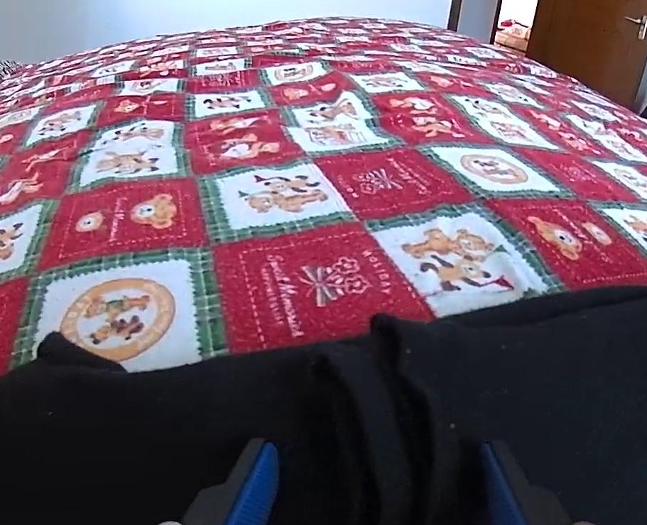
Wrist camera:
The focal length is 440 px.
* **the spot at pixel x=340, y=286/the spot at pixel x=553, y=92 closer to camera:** spot at pixel x=340, y=286
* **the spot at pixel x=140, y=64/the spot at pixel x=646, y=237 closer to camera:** spot at pixel x=646, y=237
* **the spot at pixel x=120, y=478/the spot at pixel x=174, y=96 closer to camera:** spot at pixel x=120, y=478
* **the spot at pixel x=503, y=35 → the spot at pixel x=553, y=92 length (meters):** 4.487
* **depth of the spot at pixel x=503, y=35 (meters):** 4.169
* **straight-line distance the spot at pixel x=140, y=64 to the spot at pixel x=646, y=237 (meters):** 0.791
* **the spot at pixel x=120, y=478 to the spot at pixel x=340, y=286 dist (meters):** 0.128
